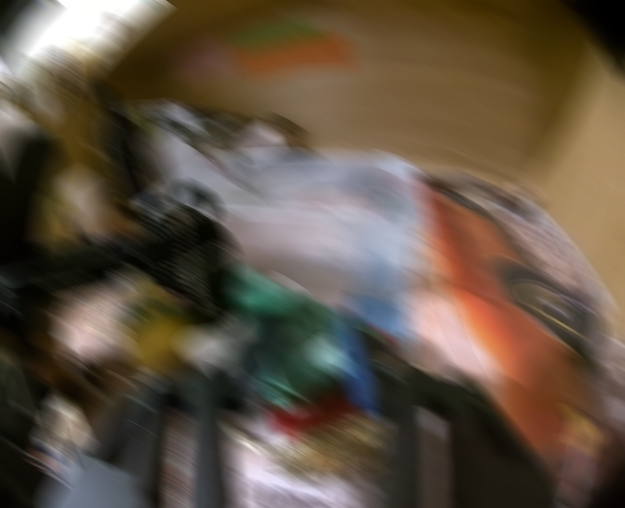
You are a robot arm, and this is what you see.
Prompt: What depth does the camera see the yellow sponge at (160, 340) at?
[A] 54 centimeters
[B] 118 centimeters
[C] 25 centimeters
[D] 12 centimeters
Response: [D] 12 centimeters

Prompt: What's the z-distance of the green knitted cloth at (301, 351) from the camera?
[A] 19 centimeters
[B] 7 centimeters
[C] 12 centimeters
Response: [C] 12 centimeters

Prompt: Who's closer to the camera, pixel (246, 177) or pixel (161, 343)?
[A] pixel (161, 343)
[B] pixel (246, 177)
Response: [A] pixel (161, 343)

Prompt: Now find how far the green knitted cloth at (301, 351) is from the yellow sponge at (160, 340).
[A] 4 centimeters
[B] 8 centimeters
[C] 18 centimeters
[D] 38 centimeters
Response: [B] 8 centimeters

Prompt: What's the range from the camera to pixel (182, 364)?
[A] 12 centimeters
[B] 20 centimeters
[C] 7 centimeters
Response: [A] 12 centimeters

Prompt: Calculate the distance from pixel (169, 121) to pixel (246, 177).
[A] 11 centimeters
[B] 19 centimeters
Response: [B] 19 centimeters

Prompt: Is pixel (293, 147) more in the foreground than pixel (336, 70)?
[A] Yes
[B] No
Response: [B] No

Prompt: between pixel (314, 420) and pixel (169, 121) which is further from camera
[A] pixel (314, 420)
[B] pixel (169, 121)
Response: [B] pixel (169, 121)

